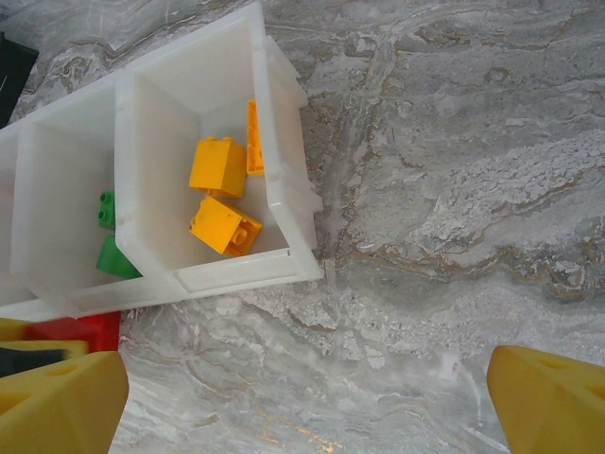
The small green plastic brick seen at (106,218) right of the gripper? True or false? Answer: false
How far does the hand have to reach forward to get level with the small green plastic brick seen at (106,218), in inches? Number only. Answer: 9.4
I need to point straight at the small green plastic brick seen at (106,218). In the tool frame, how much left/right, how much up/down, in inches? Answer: 7.1 to the left, then 2.5 down
